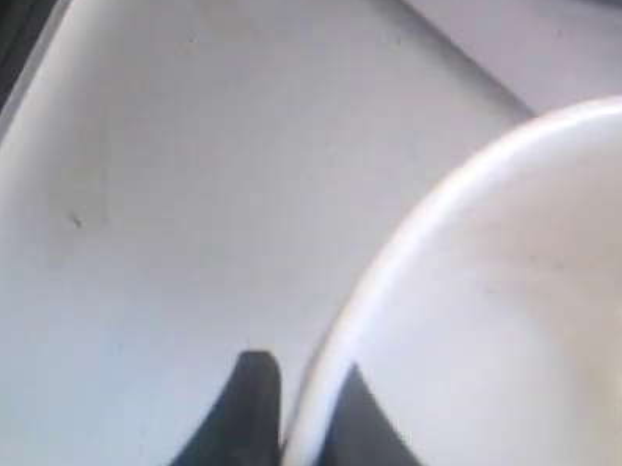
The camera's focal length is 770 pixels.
- estimated depth of the spot at 482,292: 15.8 cm
- range to the spot at 618,287: 16.3 cm
- the spot at 396,173 camera distance: 30.4 cm
- est. distance the spot at 406,347 to the spot at 322,201: 14.6 cm
- depth order the spot at 406,347 vs the spot at 109,363 - farther: The spot at 109,363
